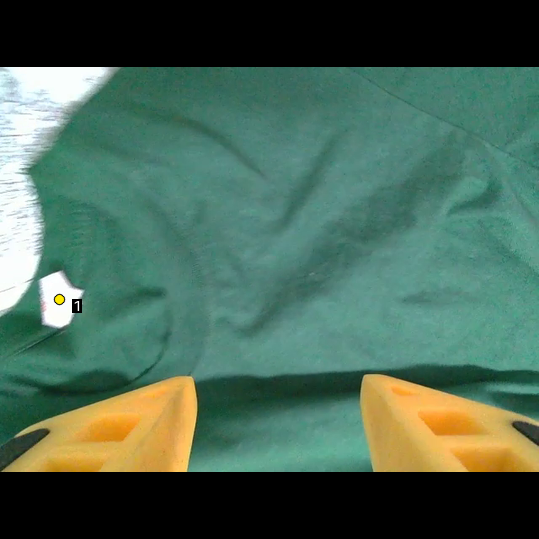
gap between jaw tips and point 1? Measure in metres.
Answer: Approx. 0.176 metres.
